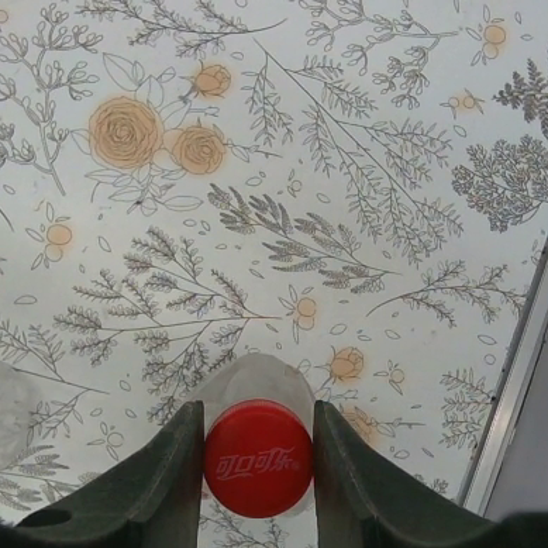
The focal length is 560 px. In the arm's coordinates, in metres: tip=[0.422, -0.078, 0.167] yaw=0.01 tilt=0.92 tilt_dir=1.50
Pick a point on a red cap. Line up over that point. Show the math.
Red cap: at (258, 459)
Spot straight below the gripper: (260, 415)
Offset right in the picture ≈ -0.001 m
Offset up in the picture ≈ -0.010 m
Picture right, in the arm's axes = (cos(yaw), sin(yaw)) = (cos(0.01), sin(0.01)) = (1.000, 0.010)
Picture up, in the arm's axes = (-sin(yaw), cos(yaw)) = (-0.010, 1.000)
Move = offset right × picture right + offset up × picture up = -0.001 × (1.000, 0.010) + (-0.010) × (-0.010, 1.000) = (-0.001, -0.010) m
Target = tip + move = (0.422, -0.078) + (-0.001, -0.010) = (0.421, -0.088) m
Length of the move = √((-0.001)² + (-0.010)²) = 0.010 m
Lined up to begin with (within 0.02 m)? 0.010 < 0.02, so yes
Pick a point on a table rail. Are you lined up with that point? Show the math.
Table rail: at (547, 296)
Spot straight below the gripper: (260, 415)
Offset right in the picture ≈ 0.186 m
Offset up in the picture ≈ 0.056 m
Picture right, in the arm's axes = (cos(yaw), sin(yaw)) = (cos(0.01), sin(0.01)) = (1.000, 0.010)
Picture up, in the arm's axes = (-sin(yaw), cos(yaw)) = (-0.010, 1.000)
Move = offset right × picture right + offset up × picture up = 0.186 × (1.000, 0.010) + 0.056 × (-0.010, 1.000) = (0.185, 0.058) m
Target = tip + move = (0.422, -0.078) + (0.185, 0.058) = (0.607, -0.020) m
Length of the move = √(0.185² + 0.058²) = 0.194 m
Lined up (within 0.02 m)? 0.194 ≥ 0.02, so no
